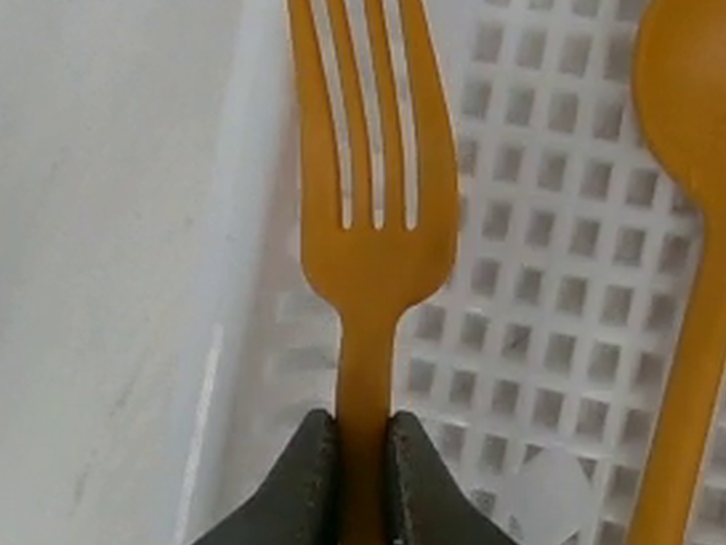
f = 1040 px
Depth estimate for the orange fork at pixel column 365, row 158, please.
around 13.9 cm
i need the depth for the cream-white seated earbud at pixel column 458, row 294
I can't spot any cream-white seated earbud.
